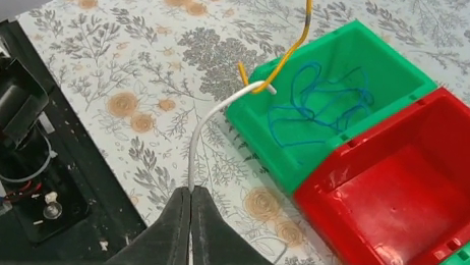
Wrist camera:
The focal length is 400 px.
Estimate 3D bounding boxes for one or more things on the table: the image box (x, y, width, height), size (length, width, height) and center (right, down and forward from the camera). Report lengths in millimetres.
1. green plastic bin: [227, 21, 209, 174], [178, 117, 79], [95, -24, 447] mm

